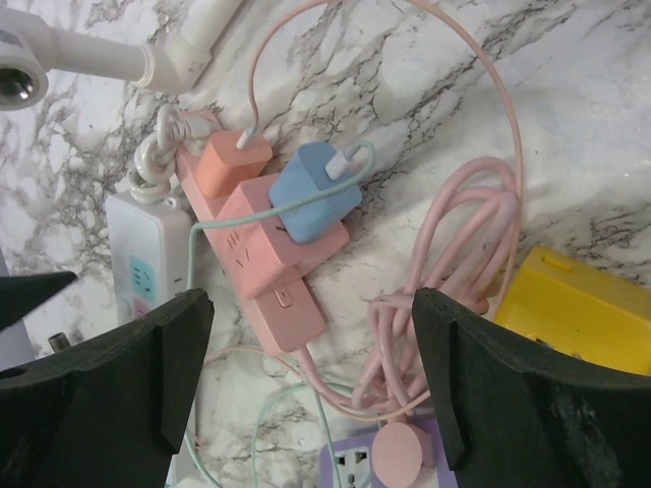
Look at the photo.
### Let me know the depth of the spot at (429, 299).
12.9 cm

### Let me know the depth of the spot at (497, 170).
20.8 cm

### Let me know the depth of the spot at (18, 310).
32.7 cm

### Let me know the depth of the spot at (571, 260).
20.3 cm

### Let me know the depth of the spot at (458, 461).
10.0 cm

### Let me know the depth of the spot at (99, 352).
8.7 cm

